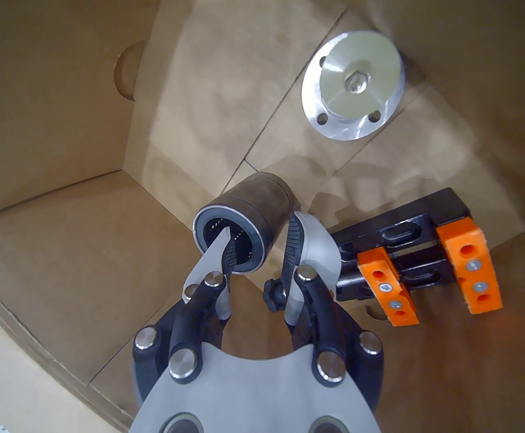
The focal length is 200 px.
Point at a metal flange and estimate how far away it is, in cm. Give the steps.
Position in the image: (352, 86)
Edge pixels: (353, 31), (353, 139)
Size in pixels = 139 - 31 = 108 px
Physical size ≈ 5.8 cm
Depth = focal length × physical size / size in pixels = 200 × 5.8 / 108 = 10.7 cm
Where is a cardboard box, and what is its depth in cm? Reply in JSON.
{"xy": [61, 124], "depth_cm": 13.3}
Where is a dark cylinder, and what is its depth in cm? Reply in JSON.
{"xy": [246, 218], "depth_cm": 11.3}
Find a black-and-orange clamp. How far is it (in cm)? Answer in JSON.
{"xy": [414, 262], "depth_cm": 13.6}
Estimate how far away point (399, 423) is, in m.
0.11
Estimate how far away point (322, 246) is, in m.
0.10
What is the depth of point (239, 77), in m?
0.14
